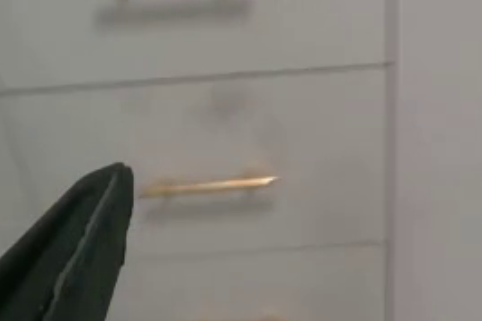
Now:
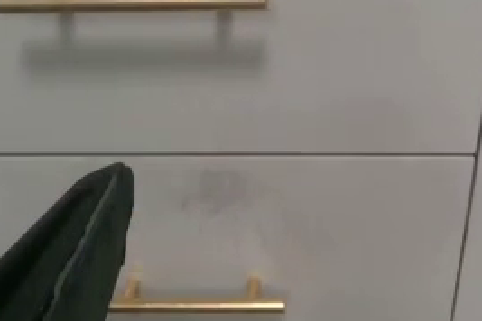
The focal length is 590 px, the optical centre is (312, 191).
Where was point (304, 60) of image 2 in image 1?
[270, 6]
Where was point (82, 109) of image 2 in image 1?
[132, 48]
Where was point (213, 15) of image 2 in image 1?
out of view
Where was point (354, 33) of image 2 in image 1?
out of view
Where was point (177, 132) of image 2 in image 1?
[194, 60]
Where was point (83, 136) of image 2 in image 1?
[133, 67]
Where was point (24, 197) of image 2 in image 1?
[93, 115]
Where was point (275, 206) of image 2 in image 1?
[259, 110]
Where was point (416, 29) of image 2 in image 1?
out of view
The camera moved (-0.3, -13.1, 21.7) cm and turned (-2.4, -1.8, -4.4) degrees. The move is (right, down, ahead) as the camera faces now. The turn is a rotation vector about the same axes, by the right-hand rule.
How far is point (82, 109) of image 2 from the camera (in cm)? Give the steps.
Same point in image 1: (132, 48)
Lens distortion: small
Without the rotation = (132, 48) rotated by (2.4, 1.8, 4.4) degrees = (163, 10)
Shift in y = 10 - 109 = -99 px
Pixels from centre = 10 - 191 = -181 px
Depth = (focal length × move down - pixels from centre × move ahead) / shift = (590 × (-13.1) - (-181) × 21.7) / (-99) = (-7729 - (-3927.7)) / (-99) = -3801.3 / (-99) = 38.4 cm
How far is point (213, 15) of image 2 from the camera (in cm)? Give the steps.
Same point in image 1: out of view, so can't triangulate
Depth ≈ 34.5 cm
